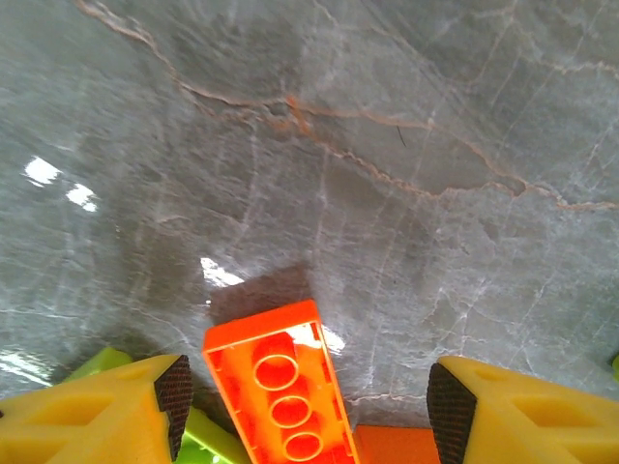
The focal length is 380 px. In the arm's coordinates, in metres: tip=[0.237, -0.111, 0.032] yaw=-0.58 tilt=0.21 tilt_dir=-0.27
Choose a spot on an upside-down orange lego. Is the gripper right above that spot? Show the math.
Upside-down orange lego: at (280, 387)
Spot straight below the gripper: (299, 338)
Gap right in the picture ≈ -0.006 m
Gap up in the picture ≈ -0.012 m
Picture right, in the arm's axes = (cos(yaw), sin(yaw)) = (cos(-0.58), sin(-0.58)) = (0.836, -0.548)
Picture up, in the arm's axes = (-sin(yaw), cos(yaw)) = (0.548, 0.836)
Move = gap right × picture right + gap up × picture up = -0.006 × (0.836, -0.548) + (-0.012) × (0.548, 0.836) = (-0.012, -0.007) m
Goal = tip + move = (0.237, -0.111) + (-0.012, -0.007) = (0.225, -0.118) m
Distance to move = √((-0.012)² + (-0.007)²) = 0.014 m
Lined up (within 0.02 m)? 0.014 < 0.02, so yes
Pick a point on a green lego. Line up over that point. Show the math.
Green lego: at (208, 437)
Spot straight below the gripper: (299, 338)
Gap right in the picture ≈ -0.029 m
Gap up in the picture ≈ -0.031 m
Picture right, in the arm's axes = (cos(yaw), sin(yaw)) = (cos(-0.58), sin(-0.58)) = (0.836, -0.548)
Picture up, in the arm's axes = (-sin(yaw), cos(yaw)) = (0.548, 0.836)
Move = gap right × picture right + gap up × picture up = -0.029 × (0.836, -0.548) + (-0.031) × (0.548, 0.836) = (-0.041, -0.010) m
Goal = tip + move = (0.237, -0.111) + (-0.041, -0.010) = (0.196, -0.121) m
Distance to move = √((-0.041)² + (-0.010)²) = 0.042 m
Lined up before the move (within 0.02 m)? 0.042 ≥ 0.02, so no
